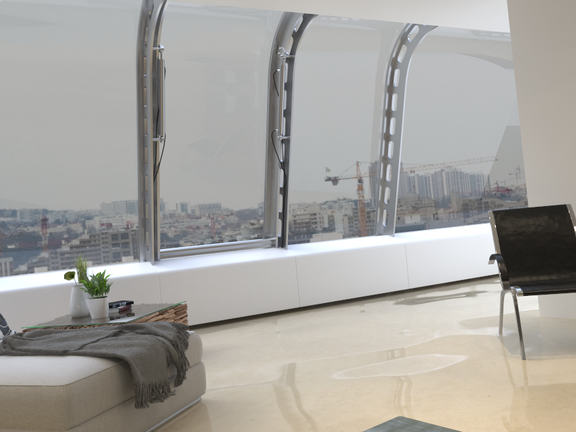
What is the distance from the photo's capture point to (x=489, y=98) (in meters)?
8.06

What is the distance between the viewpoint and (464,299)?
637cm

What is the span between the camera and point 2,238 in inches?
223

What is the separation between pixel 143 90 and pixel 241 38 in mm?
1177

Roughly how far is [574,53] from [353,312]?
3240mm

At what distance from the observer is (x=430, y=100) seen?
7.61m

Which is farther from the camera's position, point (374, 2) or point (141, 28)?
point (141, 28)

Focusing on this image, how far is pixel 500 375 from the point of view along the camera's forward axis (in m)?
3.44

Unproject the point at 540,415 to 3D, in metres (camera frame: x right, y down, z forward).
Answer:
(1.18, 0.94, 2.75)

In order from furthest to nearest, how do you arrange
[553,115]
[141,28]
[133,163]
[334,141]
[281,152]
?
[334,141], [281,152], [133,163], [141,28], [553,115]

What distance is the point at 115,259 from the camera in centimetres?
621

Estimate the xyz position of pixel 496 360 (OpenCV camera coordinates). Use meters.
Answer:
(1.34, 0.93, 3.77)

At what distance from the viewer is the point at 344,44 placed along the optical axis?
6.72 m

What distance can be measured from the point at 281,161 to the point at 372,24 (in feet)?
6.16

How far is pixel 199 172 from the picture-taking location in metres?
6.41

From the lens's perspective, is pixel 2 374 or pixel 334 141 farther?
pixel 334 141

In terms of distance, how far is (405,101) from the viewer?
705 centimetres

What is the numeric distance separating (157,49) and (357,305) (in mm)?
3478

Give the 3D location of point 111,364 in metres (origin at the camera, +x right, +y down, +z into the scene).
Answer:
(-0.84, 0.70, 2.81)

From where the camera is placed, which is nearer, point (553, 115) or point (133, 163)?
point (553, 115)

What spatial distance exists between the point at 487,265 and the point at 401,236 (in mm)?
1359

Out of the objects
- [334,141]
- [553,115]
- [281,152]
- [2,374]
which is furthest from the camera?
[334,141]

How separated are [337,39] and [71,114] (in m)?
3.00
